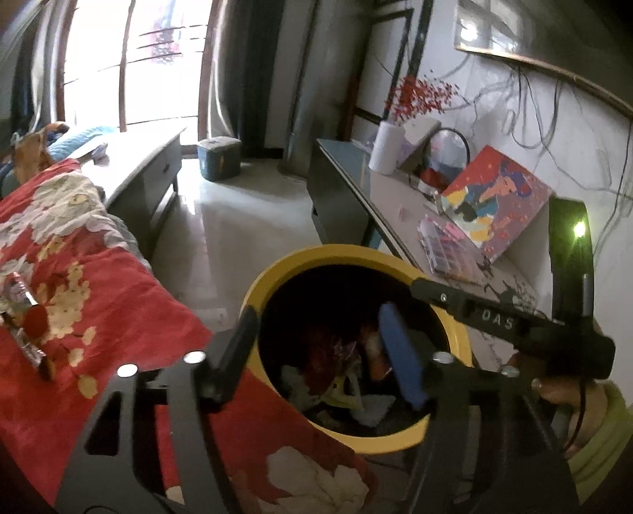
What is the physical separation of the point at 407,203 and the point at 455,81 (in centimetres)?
61.7

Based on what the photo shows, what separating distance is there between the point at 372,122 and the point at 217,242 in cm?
115.8

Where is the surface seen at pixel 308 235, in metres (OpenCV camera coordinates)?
(-0.040, -0.086, 1.236)

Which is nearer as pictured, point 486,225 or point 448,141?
point 486,225

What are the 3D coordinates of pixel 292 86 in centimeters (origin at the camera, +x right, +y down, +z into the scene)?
(-18.1, -126.2, 154.8)

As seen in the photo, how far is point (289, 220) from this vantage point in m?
1.313

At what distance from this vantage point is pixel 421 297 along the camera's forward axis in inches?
7.43

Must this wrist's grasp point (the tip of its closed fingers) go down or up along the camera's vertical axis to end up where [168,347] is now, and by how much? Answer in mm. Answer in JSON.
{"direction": "down", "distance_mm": 27}

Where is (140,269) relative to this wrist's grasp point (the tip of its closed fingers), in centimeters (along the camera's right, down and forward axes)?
(-16.0, -1.9, 4.9)

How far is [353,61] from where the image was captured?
1279 millimetres

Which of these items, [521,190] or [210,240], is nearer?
[521,190]

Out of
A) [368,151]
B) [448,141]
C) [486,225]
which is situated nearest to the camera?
[486,225]

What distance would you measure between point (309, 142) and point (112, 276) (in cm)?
163.5

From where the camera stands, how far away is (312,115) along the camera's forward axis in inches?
57.38

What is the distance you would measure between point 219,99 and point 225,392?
1844 millimetres

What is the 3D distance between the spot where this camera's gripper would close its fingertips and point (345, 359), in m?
0.312

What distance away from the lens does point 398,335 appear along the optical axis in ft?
0.302

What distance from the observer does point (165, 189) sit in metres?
1.024

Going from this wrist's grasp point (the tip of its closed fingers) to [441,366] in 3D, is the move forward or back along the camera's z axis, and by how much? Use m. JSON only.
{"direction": "back", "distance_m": 0.062}

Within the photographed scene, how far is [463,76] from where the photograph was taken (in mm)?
639

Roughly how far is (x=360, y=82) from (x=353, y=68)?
0.127 meters

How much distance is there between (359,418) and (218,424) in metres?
0.307

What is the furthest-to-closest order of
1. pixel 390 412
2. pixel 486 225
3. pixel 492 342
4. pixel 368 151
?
pixel 368 151
pixel 486 225
pixel 492 342
pixel 390 412

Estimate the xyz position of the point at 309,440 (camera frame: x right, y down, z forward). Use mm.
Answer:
(-4, 114, 115)

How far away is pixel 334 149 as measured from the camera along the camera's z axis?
1.019 m

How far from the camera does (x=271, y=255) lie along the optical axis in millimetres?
1087

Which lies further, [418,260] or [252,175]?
[252,175]
